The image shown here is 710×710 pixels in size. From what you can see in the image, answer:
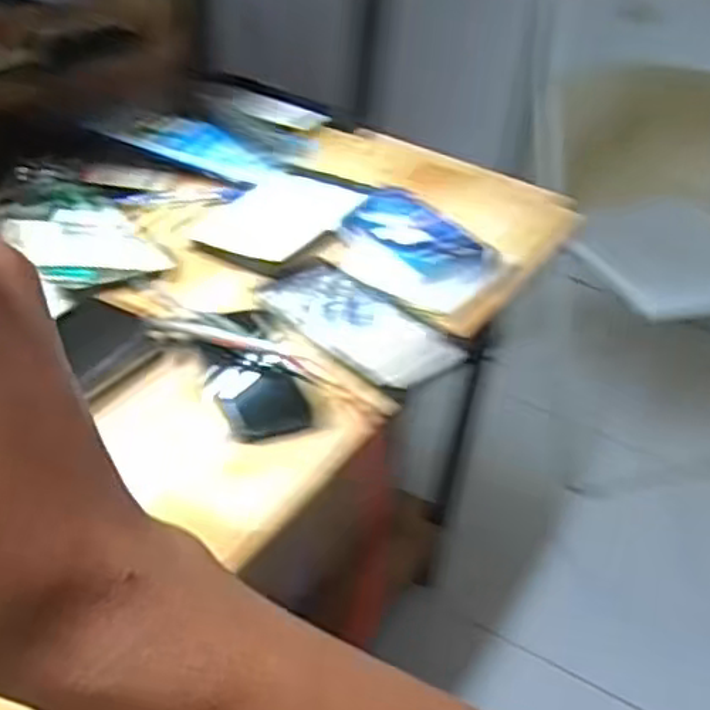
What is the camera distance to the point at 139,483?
581mm

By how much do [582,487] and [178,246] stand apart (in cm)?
119.9

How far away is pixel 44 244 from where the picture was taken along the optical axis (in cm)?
75.6

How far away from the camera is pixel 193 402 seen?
2.162 ft

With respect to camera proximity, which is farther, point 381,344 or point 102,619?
point 381,344

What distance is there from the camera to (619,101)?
175.4cm

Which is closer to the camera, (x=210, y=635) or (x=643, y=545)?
(x=210, y=635)

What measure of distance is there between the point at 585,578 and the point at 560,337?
0.492 metres

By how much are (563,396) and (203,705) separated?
164.6cm

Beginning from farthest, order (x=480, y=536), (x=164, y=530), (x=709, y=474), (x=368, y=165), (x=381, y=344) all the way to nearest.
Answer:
1. (x=709, y=474)
2. (x=480, y=536)
3. (x=368, y=165)
4. (x=381, y=344)
5. (x=164, y=530)

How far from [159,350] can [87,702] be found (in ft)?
1.683

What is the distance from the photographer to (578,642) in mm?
1653

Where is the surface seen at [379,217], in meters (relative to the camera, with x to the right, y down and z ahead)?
(0.025, -0.138, 0.871)

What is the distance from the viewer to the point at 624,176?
1.803 metres

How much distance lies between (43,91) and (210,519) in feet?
2.109

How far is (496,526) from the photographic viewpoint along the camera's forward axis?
5.443 feet

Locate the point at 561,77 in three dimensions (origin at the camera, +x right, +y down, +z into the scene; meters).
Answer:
(0.392, -0.526, 1.635)

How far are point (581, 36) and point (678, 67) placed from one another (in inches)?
7.97

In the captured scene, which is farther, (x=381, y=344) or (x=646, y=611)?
(x=646, y=611)

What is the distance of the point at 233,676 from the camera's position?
182mm

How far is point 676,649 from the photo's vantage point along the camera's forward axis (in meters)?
1.704

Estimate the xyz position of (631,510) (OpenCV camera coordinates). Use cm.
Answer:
(57.8, 32.6, 177.2)

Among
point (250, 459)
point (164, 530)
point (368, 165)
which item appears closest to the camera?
point (164, 530)
